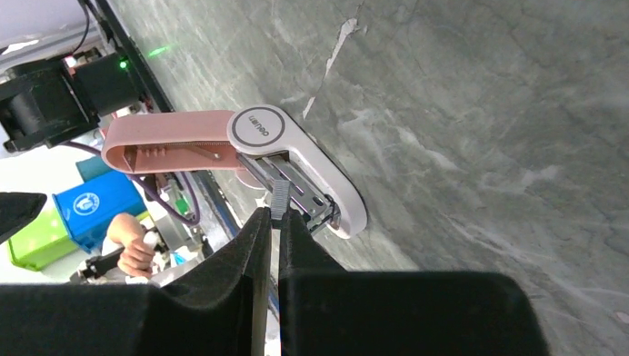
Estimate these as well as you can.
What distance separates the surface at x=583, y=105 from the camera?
Close to 6.3 centimetres.
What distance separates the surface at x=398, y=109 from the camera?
Close to 10.1 centimetres.
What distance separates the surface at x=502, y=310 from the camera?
Close to 3.3 centimetres.
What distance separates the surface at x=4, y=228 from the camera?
Close to 15.8 centimetres.
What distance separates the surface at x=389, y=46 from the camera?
Close to 9.3 centimetres.
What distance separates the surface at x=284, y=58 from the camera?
Close to 14.0 centimetres.
